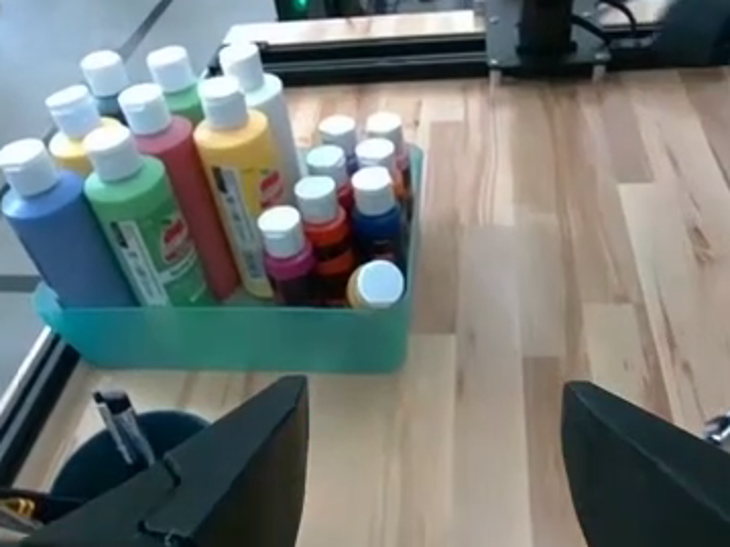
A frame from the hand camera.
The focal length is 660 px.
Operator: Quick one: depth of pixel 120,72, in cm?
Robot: 46.5 centimetres
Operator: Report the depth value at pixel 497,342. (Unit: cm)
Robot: 44.8 centimetres
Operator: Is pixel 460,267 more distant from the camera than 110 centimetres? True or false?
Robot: false
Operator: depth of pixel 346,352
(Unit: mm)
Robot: 427 millimetres
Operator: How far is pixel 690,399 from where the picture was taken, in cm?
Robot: 39.5 centimetres
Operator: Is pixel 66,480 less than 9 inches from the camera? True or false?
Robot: false
